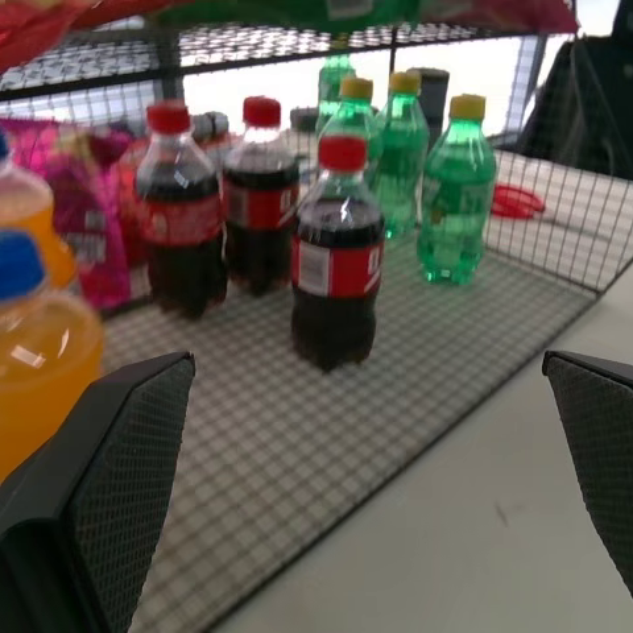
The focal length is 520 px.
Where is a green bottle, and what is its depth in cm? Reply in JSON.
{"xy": [458, 187], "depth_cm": 42.4}
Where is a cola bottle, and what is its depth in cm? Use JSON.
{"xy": [338, 243], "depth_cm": 31.6}
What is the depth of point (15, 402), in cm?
19.6
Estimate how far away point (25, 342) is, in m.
0.192
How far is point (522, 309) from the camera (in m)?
0.446
